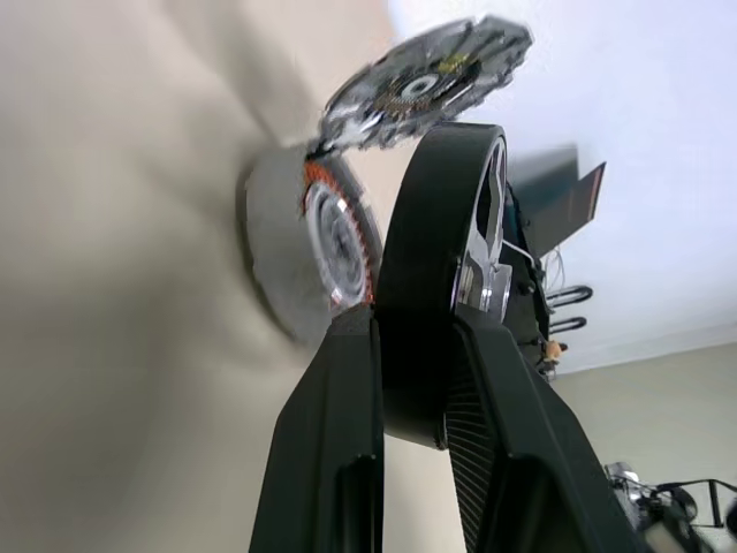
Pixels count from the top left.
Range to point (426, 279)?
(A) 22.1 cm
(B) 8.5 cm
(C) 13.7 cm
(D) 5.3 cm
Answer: B
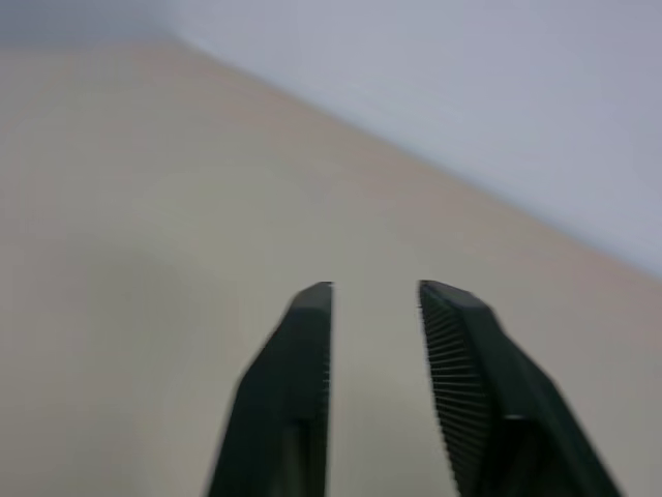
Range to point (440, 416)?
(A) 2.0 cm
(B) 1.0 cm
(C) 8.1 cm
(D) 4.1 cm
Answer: C
